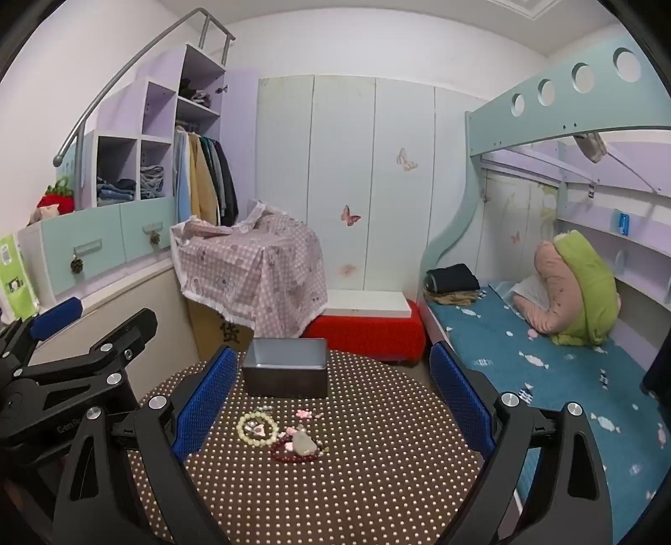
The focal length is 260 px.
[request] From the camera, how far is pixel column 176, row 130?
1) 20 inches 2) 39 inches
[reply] 2) 39 inches
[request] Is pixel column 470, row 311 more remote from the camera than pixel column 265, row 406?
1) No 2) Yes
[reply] 2) Yes
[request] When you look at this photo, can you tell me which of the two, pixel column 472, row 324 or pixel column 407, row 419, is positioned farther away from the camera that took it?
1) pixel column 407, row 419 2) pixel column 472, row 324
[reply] 2) pixel column 472, row 324
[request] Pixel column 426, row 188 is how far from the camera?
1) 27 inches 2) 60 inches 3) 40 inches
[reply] 2) 60 inches
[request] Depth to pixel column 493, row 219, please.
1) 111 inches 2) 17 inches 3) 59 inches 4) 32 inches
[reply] 3) 59 inches
